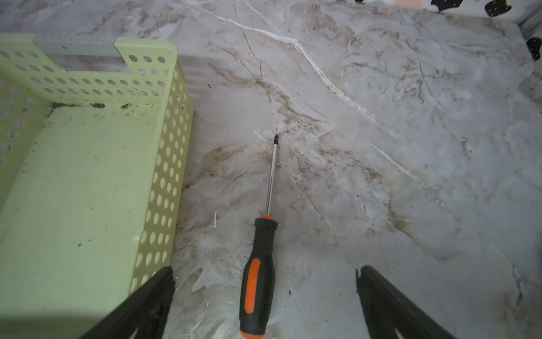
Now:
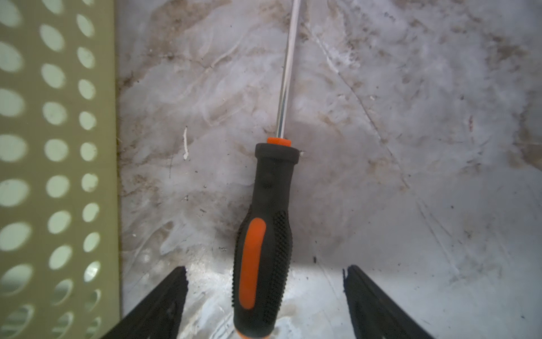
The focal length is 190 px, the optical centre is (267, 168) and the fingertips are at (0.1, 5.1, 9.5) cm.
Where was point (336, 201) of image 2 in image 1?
[300, 253]
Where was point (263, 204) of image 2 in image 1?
[258, 251]
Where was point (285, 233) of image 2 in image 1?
[271, 267]
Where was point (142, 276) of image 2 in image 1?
[177, 309]
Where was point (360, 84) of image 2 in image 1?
[307, 189]
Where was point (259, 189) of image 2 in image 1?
[256, 244]
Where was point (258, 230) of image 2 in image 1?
[256, 264]
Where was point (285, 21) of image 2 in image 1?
[269, 159]
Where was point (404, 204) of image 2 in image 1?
[338, 254]
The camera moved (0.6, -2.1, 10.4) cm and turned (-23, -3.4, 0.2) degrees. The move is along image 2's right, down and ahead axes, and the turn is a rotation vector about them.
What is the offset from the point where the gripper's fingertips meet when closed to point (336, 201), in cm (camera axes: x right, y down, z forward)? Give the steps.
Same point in image 1: (300, 253)
Lens distortion: small, but non-square pixels can throw off triangulation
Depth by eye ≈ 12.0 cm
Right of the camera ≈ 4.4 cm
Down from the camera ≈ 1.9 cm
Offset = (right, down, depth) − fingertips = (4.4, 1.9, 12.0) − (0.1, 5.1, 9.5) = (4.3, -3.2, 2.5) cm
If I closed now, would that point be between the fingertips? no
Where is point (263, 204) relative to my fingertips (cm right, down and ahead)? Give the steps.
Same point in image 1: (258, 251)
Lens distortion: small, but non-square pixels can throw off triangulation
Depth by eye ≈ 9.8 cm
Right of the camera ≈ -0.2 cm
Down from the camera ≈ 1.7 cm
Offset = (right, down, depth) − fingertips = (-0.2, 1.7, 9.8) − (0.1, 5.1, 9.5) = (-0.3, -3.4, 0.3) cm
If I closed now, would that point be between the fingertips? no
